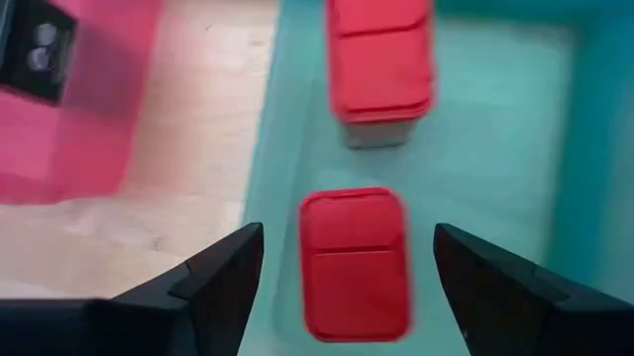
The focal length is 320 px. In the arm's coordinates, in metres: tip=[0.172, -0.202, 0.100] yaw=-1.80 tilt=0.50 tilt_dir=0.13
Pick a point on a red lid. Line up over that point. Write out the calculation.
Red lid: at (353, 218)
Where the gripper would land: (357, 229)
Offset right in the picture ≈ -0.001 m
Offset up in the picture ≈ 0.005 m
Picture right, in the arm's axes = (cos(yaw), sin(yaw)) = (cos(-1.80), sin(-1.80)) = (-0.227, -0.974)
Picture up, in the arm's axes = (-sin(yaw), cos(yaw)) = (0.974, -0.227)
Move = offset right × picture right + offset up × picture up = -0.001 × (-0.227, -0.974) + 0.005 × (0.974, -0.227) = (0.005, 0.000) m
New position = tip + move = (0.172, -0.202) + (0.005, 0.000) = (0.177, -0.202) m
Distance to move = √(0.005² + 0.000²) = 0.005 m
Lined up already (within 0.02 m)? 0.005 < 0.02, so yes
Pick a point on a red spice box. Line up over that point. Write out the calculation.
Red spice box: at (379, 29)
Where the gripper would land: (357, 229)
Offset right in the picture ≈ 0.011 m
Offset up in the picture ≈ 0.089 m
Picture right, in the arm's axes = (cos(yaw), sin(yaw)) = (cos(-1.80), sin(-1.80)) = (-0.227, -0.974)
Picture up, in the arm's axes = (-sin(yaw), cos(yaw)) = (0.974, -0.227)
Move = offset right × picture right + offset up × picture up = 0.011 × (-0.227, -0.974) + 0.089 × (0.974, -0.227) = (0.084, -0.031) m
New position = tip + move = (0.172, -0.202) + (0.084, -0.031) = (0.256, -0.233) m
Distance to move = √(0.084² + (-0.031)²) = 0.090 m
Lined up already (within 0.02 m)? 0.090 ≥ 0.02, so no
